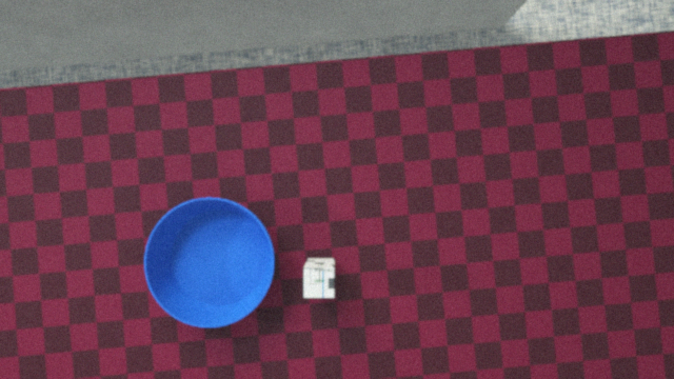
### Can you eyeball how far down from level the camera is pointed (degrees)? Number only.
89

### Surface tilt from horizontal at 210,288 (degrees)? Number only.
0

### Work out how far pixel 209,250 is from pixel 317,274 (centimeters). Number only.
13.9

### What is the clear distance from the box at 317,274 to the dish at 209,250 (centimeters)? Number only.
3.1

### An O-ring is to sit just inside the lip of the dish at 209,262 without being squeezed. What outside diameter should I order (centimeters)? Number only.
12.4

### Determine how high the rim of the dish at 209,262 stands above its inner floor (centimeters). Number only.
4.3

